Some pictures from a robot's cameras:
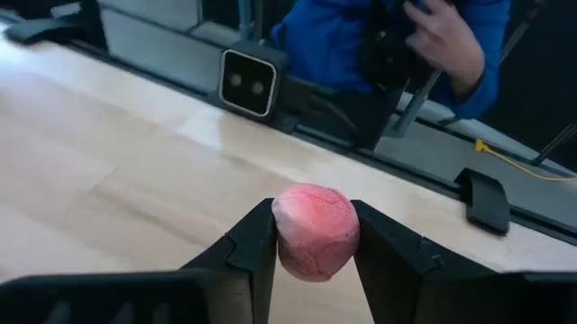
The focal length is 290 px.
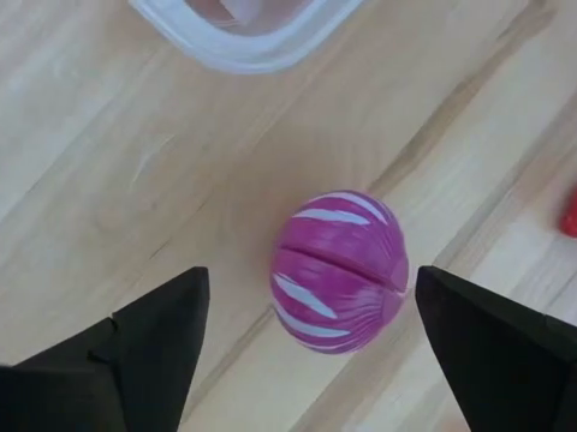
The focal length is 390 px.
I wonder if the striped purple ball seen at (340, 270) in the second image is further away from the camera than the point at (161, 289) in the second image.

yes

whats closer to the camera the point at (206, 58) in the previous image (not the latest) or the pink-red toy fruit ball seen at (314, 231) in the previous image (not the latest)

pink-red toy fruit ball seen at (314, 231) in the previous image (not the latest)

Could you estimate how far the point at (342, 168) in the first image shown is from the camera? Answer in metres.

0.214

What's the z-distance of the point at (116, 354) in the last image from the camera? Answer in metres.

0.060

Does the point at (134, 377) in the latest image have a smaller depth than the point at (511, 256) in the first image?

yes

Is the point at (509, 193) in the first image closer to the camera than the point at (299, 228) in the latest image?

no

